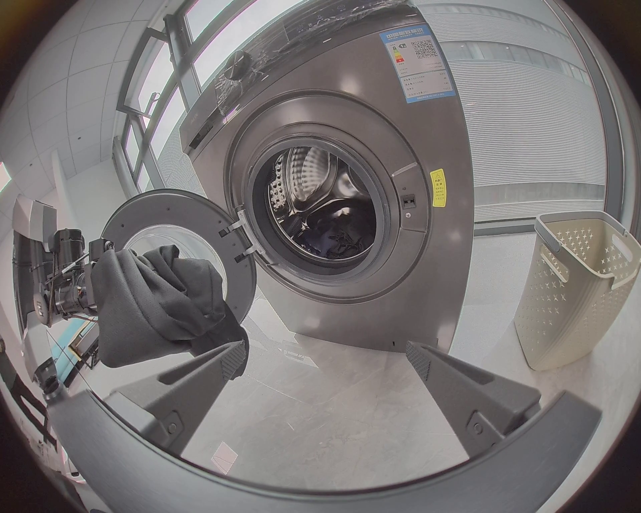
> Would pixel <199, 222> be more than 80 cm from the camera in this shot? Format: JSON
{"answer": false}
